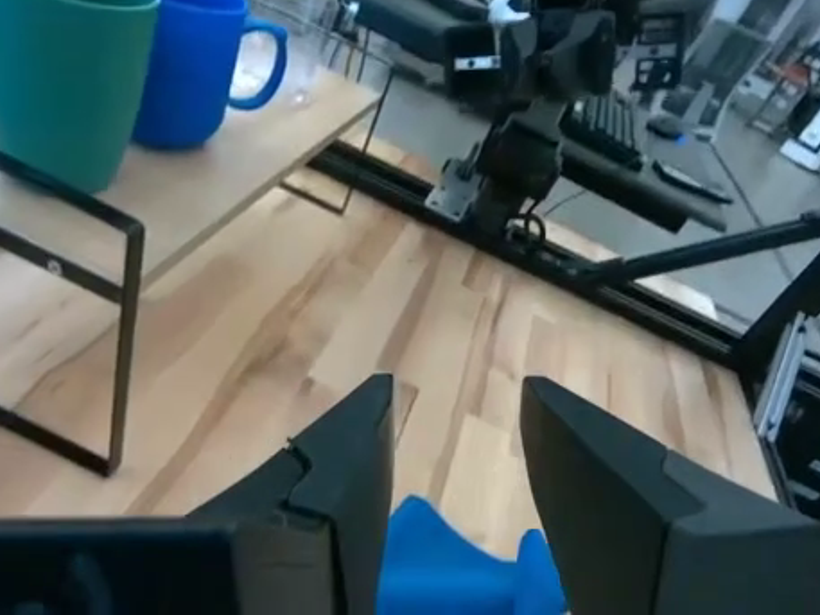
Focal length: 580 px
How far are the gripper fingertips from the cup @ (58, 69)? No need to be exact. 24 centimeters
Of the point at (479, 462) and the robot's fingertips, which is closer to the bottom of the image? the point at (479, 462)
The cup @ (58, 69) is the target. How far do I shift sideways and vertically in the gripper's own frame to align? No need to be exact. left: 16 centimeters, up: 6 centimeters
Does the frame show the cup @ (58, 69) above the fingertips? yes
